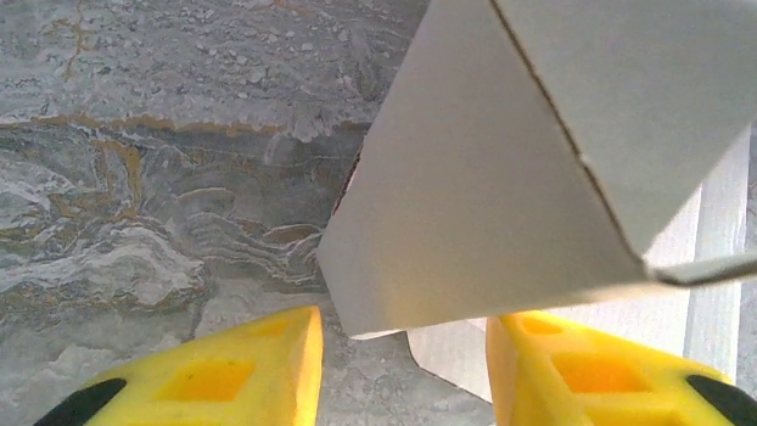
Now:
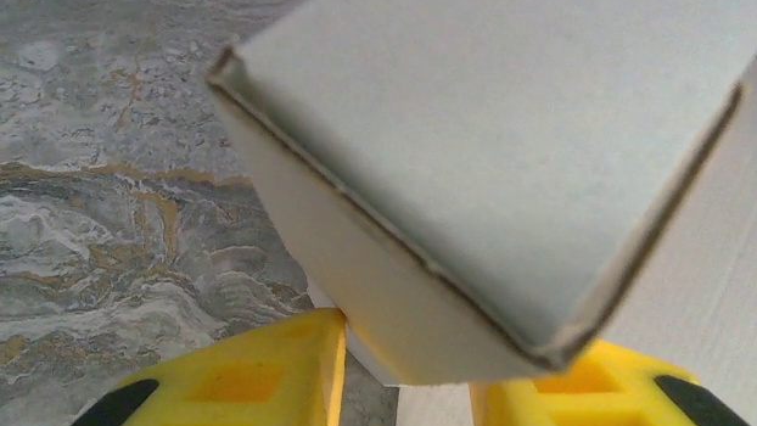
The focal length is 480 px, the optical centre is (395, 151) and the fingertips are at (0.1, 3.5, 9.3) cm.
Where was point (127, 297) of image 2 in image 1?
[96, 244]
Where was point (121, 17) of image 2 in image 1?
out of view
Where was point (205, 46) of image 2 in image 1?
out of view
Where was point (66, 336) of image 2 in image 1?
[34, 286]
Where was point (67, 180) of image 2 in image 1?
[16, 132]
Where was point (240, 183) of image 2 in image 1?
[200, 128]
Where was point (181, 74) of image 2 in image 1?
[129, 24]
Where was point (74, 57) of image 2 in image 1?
[8, 7]
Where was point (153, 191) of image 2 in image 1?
[112, 139]
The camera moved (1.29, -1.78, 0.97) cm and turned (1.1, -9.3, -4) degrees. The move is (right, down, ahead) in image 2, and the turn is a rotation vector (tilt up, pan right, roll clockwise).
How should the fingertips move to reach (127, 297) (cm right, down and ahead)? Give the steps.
Match in image 1: (96, 244)
Lens distortion: small
Corrected for the turn = (96, 244) rotated by (-1.1, 9.3, 4) degrees = (189, 229)
Shift in y = 229 - 297 = -68 px
Pixels from centre = 229 - 151 = 78 px
Depth = (focal length * move down - pixels from centre * move ahead) / shift = (480 * (-1.78) - 78 * 0.97) / (-68) = (-854.4 - 75.66) / (-68) = -930.06 / (-68) = 13.7 cm
Right of the camera: about -7.8 cm
Down from the camera: about 4.2 cm
From the fingertips = (right, down, depth) - fingertips = (-7.8, 4.2, 13.7) - (0.1, 3.5, 9.3) = (-7.9, 0.7, 4.4) cm
Between the fingers? no
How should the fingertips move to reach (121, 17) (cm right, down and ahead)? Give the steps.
Match in image 1: out of view, so can't triangulate
Depth: about 15.6 cm
Right of the camera = (x - centre x) * depth / focal length = (121 - 395) * 15.6 / 480 = -8.9 cm
Down from the camera = (y - centre y) * depth / focal length = (17 - 151) * 15.6 / 480 = -4.4 cm
From the fingertips = (right, down, depth) - fingertips = (-8.9, -4.4, 15.6) - (0.1, 3.5, 9.3) = (-9.0, -7.9, 6.3) cm
Between the fingers? no
